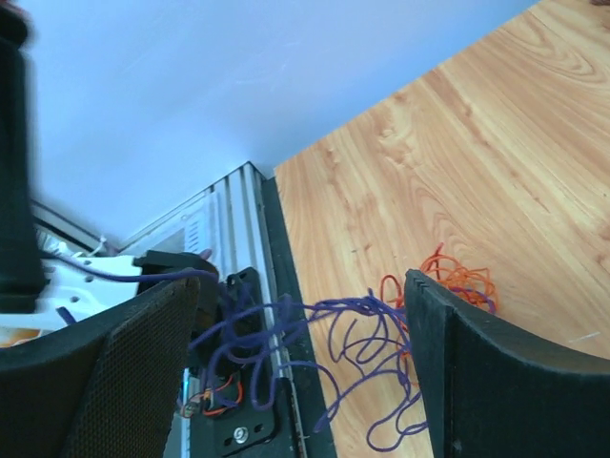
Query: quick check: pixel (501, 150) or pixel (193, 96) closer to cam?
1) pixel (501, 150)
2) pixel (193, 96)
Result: 1) pixel (501, 150)
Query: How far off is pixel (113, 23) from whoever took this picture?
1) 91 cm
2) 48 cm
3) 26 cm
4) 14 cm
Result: 2) 48 cm
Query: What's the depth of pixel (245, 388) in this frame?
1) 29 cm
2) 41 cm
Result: 2) 41 cm
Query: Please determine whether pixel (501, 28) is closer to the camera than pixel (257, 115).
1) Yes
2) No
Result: 1) Yes
